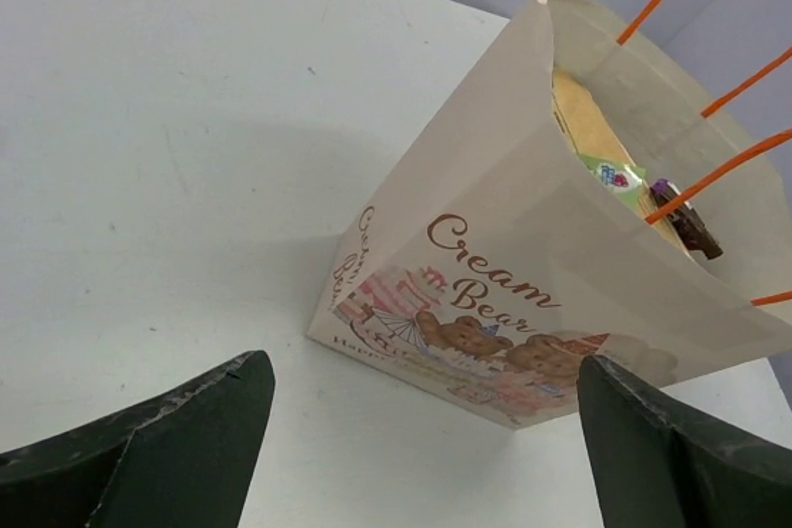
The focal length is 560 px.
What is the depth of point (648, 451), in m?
0.098
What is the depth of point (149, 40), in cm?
47.4
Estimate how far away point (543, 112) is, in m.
0.244
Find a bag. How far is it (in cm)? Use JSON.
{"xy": [492, 268], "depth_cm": 31.5}
